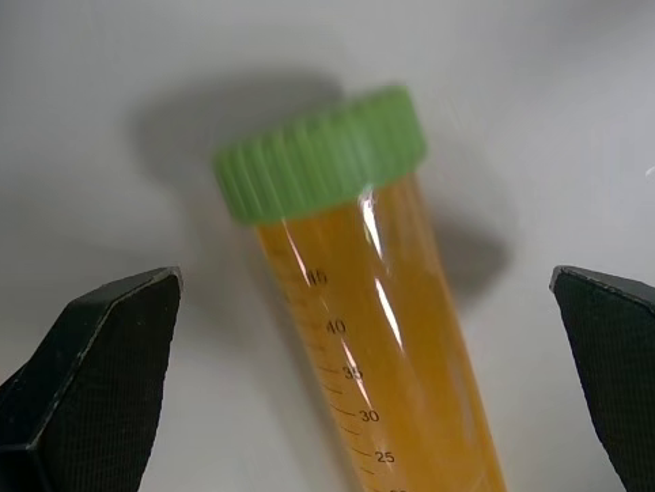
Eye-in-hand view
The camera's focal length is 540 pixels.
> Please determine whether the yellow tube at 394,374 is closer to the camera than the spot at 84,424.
no
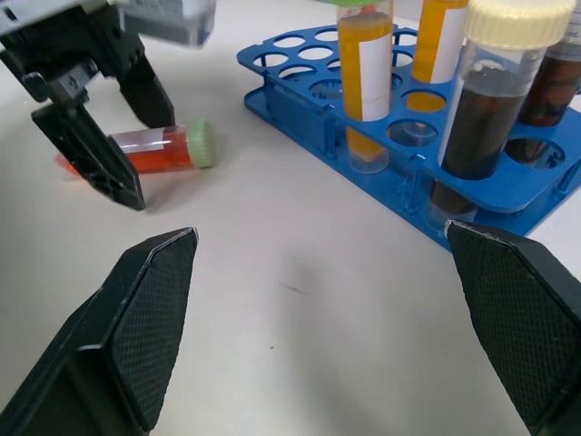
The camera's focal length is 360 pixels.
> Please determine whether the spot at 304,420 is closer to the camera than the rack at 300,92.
yes
